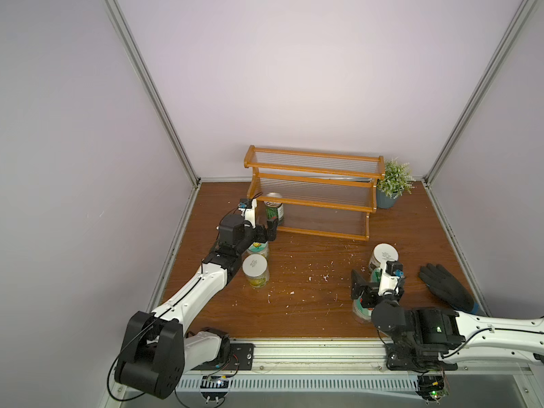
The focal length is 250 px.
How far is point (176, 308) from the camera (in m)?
0.461
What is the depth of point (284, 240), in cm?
102.1
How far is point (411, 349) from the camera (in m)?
0.753
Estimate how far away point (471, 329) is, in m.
0.491
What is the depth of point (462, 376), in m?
0.727
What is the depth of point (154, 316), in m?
0.438
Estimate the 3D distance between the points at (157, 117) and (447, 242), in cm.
128.9
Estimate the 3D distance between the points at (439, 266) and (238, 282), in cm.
75.3
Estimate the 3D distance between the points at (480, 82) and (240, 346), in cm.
121.5
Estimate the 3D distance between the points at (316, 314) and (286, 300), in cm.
11.2
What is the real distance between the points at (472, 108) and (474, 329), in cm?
81.7
